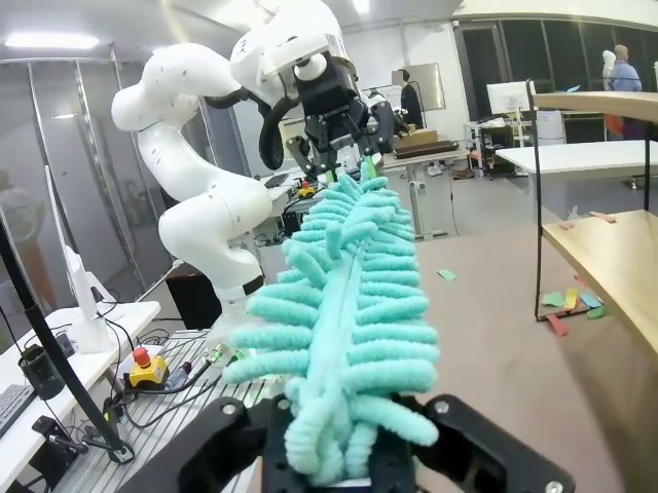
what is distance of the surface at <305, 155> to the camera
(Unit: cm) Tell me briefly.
Looks like 44cm.

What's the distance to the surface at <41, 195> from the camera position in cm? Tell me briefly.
Approximately 236cm.

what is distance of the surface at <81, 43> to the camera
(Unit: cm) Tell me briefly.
247cm, roughly.

